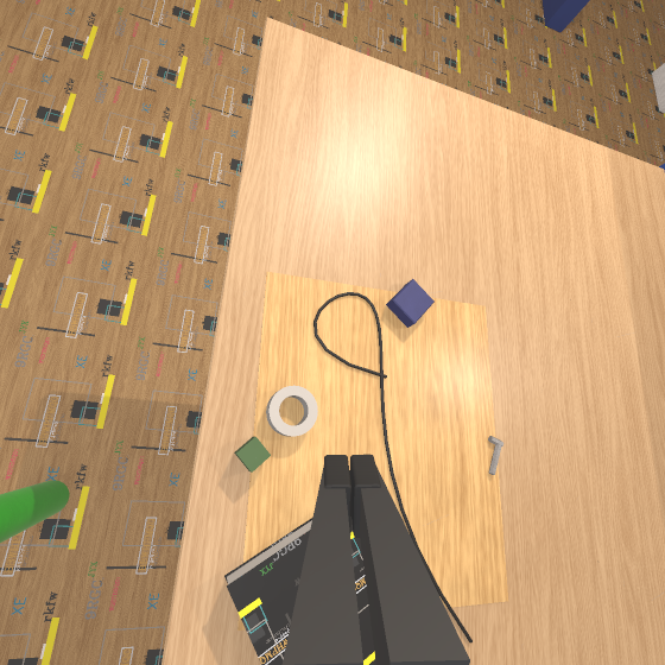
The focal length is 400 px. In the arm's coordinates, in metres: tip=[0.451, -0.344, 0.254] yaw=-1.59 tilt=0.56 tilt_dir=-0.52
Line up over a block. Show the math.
Block: pixel (252, 454)
Going straight down, the gripper lands at: (252, 453)
Error right in the picture ~ 0.000 m
Error up in the picture ~ 0.000 m
Picture right, in the arm's axes = (cos(yaw), sin(yaw)) = (cos(-1.59), sin(-1.59)) = (-0.019, -1.000)
Picture up, in the arm's axes = (-sin(yaw), cos(yaw)) = (1.000, -0.019)
Move = error right * picture right + error up * picture up = 0.000 * (-0.019, -1.000) + 0.000 * (1.000, -0.019) = (0.000, 0.000) m
Target = tip + move = (0.451, -0.344) + (0.000, 0.000) = (0.451, -0.344) m
Distance to move = sqrt(0.000**2 + 0.000**2) = 0.000 m
Lined up before moving (within 0.02 m)? 0.000 < 0.02, so yes
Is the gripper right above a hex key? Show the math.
Hex key: pixel (495, 454)
Going straight down, the gripper lands at: (252, 453)
Error right in the picture ~ 0.310 m
Error up in the picture ~ -0.009 m
Picture right, in the arm's axes = (cos(yaw), sin(yaw)) = (cos(-1.59), sin(-1.59)) = (-0.019, -1.000)
Picture up, in the arm's axes = (-sin(yaw), cos(yaw)) = (1.000, -0.019)
Move = error right * picture right + error up * picture up = 0.310 * (-0.019, -1.000) + (-0.009) * (1.000, -0.019) = (-0.015, -0.310) m
Target = tip + move = (0.451, -0.344) + (-0.015, -0.310) = (0.436, -0.654) m
Distance to move = sqrt((-0.015)**2 + (-0.310)**2) = 0.310 m
Lined up (within 0.02 m)? 0.310 >= 0.02, so no
